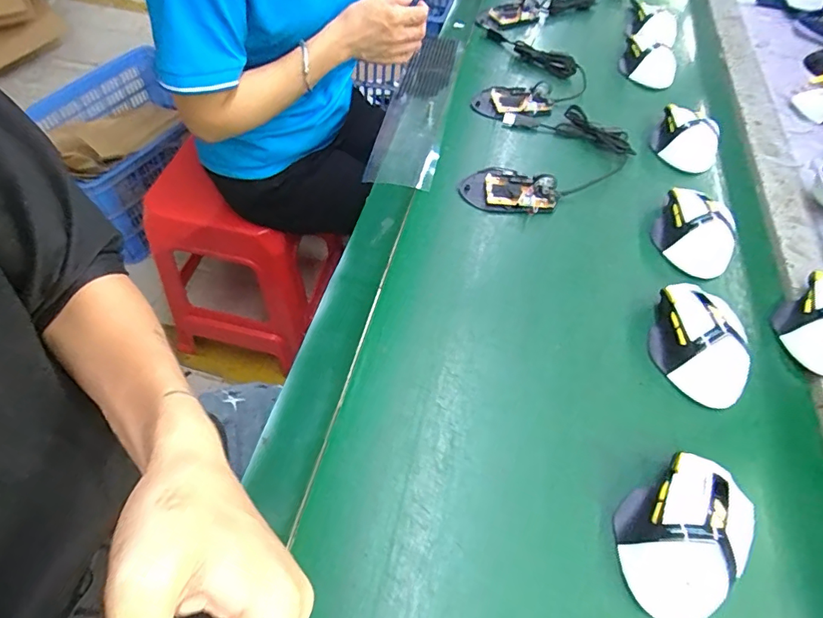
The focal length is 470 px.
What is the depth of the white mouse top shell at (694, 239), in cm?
51.7
